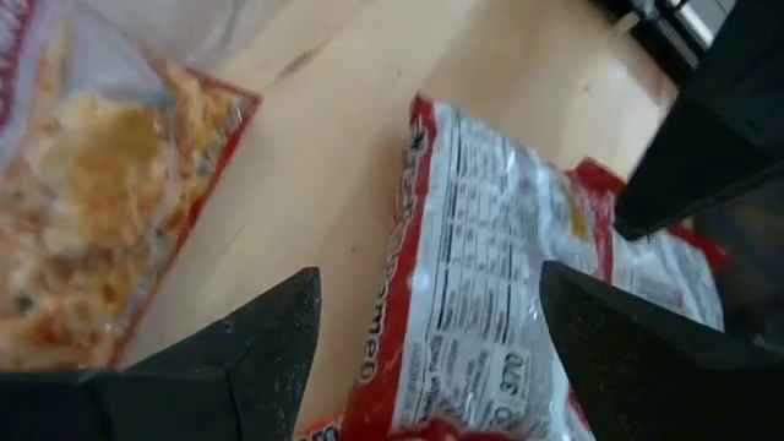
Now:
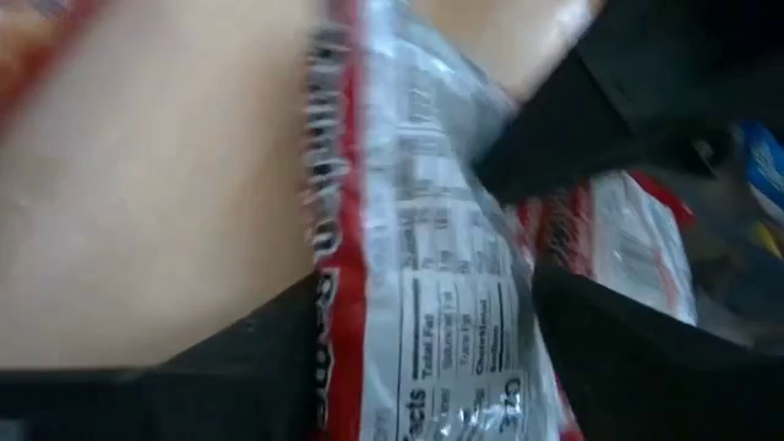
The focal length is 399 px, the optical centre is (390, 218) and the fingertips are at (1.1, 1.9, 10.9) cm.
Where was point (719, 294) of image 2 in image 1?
[770, 331]
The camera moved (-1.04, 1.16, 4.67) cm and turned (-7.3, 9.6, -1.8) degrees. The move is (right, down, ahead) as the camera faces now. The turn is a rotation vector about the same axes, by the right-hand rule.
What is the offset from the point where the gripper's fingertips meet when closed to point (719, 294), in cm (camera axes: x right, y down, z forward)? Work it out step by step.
In image 1: (770, 331)
Lens distortion: small
With the camera's turn undone = (770, 331) rotated by (7.3, -9.6, 1.8) degrees = (649, 276)
Parallax in x = 649 - 719 = -70 px
Pixels from centre = 649 - 390 = 259 px
Depth = (focal length * move right - pixels from centre * move ahead) / parallax = (399 * (-1.04) - 259 * 4.67) / (-70) = (-414.96 - 1209.53) / (-70) = -1624.49 / (-70) = 23.2 cm
Right of the camera ≈ 19.4 cm
Down from the camera ≈ 4.5 cm
Offset = (right, down, depth) - fingertips = (19.4, 4.5, 23.2) - (1.1, 1.9, 10.9) = (18.3, 2.6, 12.3) cm
Is that point where the fingertips would close? no
